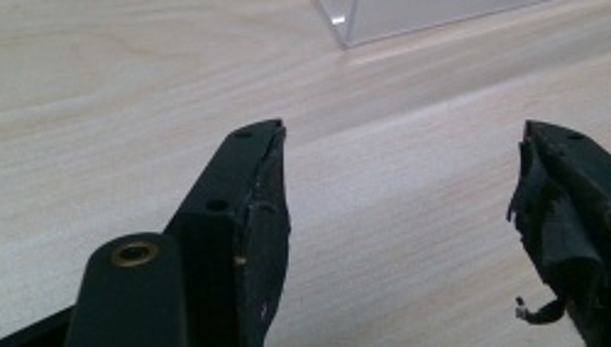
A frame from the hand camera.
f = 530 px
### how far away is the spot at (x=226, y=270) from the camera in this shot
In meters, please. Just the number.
0.076

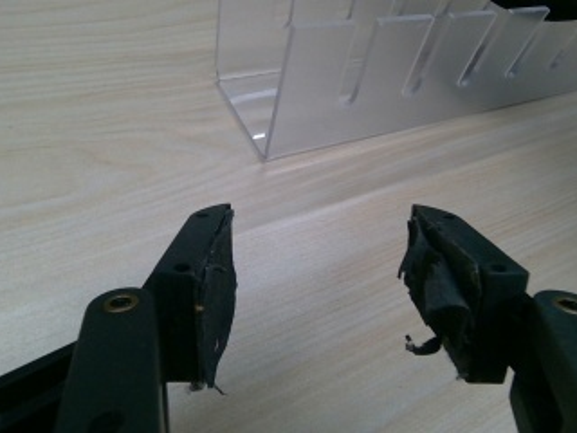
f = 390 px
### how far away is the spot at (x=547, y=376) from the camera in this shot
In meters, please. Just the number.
0.060

